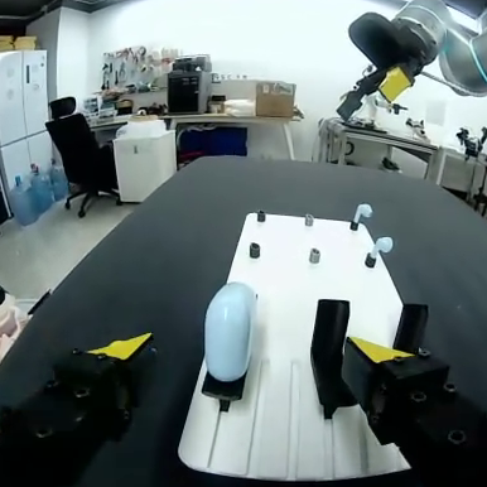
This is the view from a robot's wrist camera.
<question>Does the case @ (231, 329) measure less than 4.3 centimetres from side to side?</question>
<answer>yes</answer>
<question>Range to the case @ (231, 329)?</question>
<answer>121 millimetres</answer>
